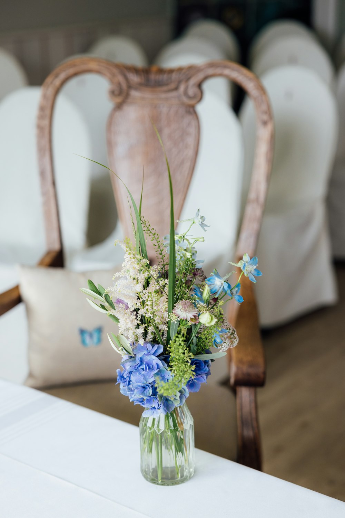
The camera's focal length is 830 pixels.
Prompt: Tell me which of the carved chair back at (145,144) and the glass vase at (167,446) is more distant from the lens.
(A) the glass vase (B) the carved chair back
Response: B

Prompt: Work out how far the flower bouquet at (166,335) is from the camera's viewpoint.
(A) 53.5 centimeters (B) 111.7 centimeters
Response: B

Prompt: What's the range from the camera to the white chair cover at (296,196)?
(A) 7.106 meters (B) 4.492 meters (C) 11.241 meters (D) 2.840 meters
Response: D

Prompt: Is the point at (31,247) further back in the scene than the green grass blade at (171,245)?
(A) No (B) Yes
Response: B

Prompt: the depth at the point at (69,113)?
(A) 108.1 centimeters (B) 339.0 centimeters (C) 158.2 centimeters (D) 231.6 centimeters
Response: D

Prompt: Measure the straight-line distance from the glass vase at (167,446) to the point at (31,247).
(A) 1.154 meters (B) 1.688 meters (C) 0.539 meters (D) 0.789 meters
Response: A

